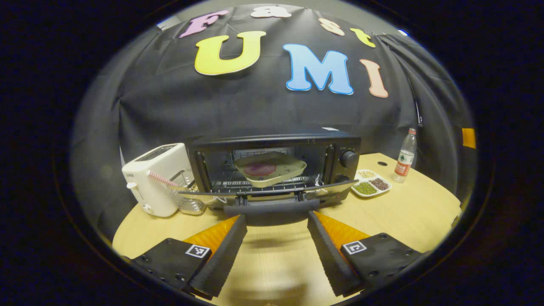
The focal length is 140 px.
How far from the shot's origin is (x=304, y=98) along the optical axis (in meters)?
0.560

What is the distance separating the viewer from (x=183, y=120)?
0.511 m

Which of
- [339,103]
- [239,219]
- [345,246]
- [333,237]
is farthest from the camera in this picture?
[339,103]

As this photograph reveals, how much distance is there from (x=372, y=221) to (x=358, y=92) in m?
0.714

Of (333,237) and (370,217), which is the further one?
(370,217)

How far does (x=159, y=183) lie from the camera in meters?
0.251

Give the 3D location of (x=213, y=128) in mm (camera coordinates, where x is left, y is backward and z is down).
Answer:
(261, -551, -139)

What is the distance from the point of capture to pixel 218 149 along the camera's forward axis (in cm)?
23.6

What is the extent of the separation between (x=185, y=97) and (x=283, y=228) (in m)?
0.675

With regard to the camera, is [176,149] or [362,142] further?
[362,142]

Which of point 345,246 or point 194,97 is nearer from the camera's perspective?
point 345,246

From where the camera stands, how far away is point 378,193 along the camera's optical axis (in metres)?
0.298

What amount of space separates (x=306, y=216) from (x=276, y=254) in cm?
12.3

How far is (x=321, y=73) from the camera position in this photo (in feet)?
1.721

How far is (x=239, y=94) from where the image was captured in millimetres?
521

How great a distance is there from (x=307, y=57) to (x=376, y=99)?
0.505 meters

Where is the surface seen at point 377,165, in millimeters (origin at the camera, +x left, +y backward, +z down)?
(-480, -480, 48)

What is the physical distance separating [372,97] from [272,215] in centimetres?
87.7

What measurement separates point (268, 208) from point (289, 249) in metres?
0.135

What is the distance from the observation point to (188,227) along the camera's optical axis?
0.765 feet

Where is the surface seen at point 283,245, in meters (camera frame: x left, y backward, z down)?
(-0.022, -0.201, 0.188)

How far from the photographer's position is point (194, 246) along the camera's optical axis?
62 mm

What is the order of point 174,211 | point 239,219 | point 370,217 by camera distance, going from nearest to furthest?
point 239,219, point 370,217, point 174,211
